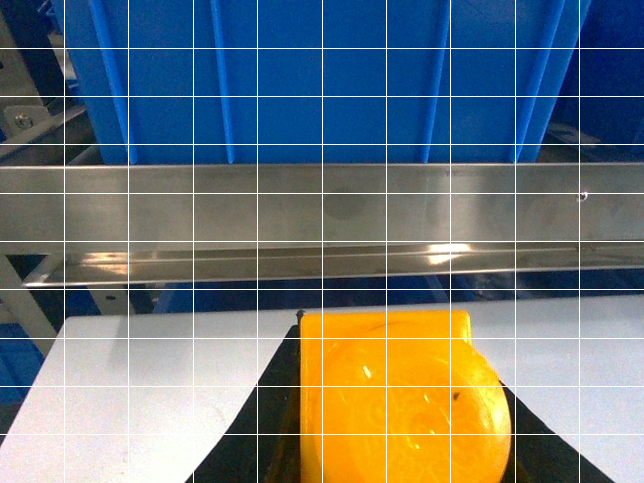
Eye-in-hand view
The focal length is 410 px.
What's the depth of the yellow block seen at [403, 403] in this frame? 6.1 cm.
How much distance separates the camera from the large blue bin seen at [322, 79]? 25.7 cm.
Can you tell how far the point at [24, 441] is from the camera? 31.6 cm.
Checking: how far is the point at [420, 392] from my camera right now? 6.4 cm.
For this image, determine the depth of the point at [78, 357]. 37.3 cm.
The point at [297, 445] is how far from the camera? 7.5 cm.
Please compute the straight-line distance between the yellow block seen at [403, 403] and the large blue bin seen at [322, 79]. 23.6 cm.
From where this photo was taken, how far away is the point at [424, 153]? 28.4 cm.
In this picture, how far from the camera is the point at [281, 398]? 6.8 cm.
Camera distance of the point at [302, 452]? 6.7 cm.
